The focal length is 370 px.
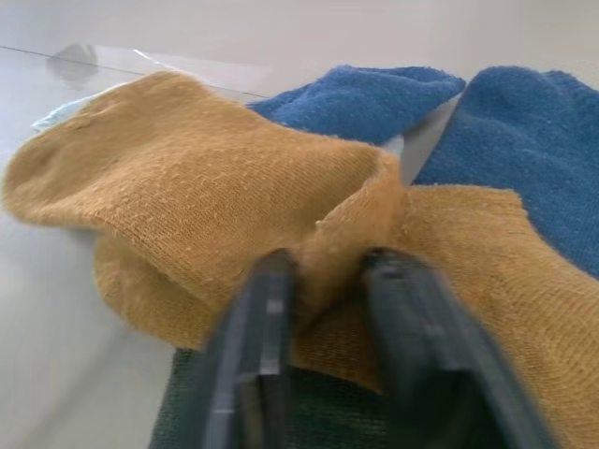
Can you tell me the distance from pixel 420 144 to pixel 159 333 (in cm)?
13.6

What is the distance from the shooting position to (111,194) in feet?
0.344

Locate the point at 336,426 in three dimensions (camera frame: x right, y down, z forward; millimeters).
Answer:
(10, 46, 84)

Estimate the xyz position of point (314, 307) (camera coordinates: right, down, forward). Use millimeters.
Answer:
(5, 20, 88)

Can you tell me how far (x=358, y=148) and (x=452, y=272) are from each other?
45 millimetres

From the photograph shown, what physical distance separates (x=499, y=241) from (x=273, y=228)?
0.202 feet

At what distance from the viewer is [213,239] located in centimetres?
10.0

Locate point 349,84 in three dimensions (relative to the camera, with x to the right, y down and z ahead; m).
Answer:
(0.025, -0.065, 0.171)

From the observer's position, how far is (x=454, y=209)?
111mm

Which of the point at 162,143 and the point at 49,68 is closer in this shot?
the point at 162,143

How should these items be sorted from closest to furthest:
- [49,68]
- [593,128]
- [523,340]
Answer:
1. [523,340]
2. [593,128]
3. [49,68]

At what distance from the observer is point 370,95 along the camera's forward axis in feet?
0.542

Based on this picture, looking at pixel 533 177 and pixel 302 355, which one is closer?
pixel 302 355

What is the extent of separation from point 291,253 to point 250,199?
24 mm

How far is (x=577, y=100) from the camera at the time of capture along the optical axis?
6.75 inches

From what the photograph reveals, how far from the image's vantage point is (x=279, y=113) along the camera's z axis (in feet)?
0.543

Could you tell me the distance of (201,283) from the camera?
0.303ft

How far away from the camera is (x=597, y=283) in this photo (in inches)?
3.36

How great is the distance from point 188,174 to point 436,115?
129 mm

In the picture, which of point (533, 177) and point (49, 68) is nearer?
point (533, 177)

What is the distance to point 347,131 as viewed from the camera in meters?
0.158

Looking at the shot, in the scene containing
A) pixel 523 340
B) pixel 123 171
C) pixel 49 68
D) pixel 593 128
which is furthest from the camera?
pixel 49 68
